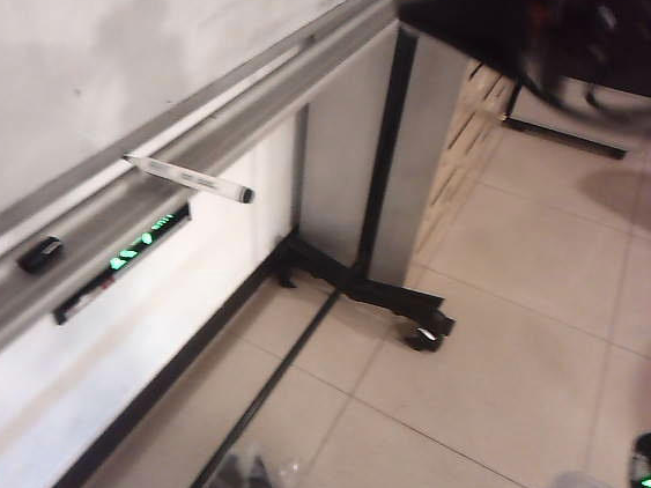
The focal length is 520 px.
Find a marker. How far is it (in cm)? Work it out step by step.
Position in the image: (177, 174)
Edges: (124, 159), (253, 197)
Apparent span = sqrt((253 - 124)^2 + (197 - 159)^2) = 134 px
True span: about 13.3 cm
Depth = focal length * true span / apparent span = 520 * 13.3 / 134 = 51.6 cm
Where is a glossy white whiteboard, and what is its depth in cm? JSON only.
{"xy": [35, 74], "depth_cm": 37.9}
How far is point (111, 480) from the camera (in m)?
1.258
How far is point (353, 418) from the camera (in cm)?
139.7
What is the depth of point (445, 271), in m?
1.805
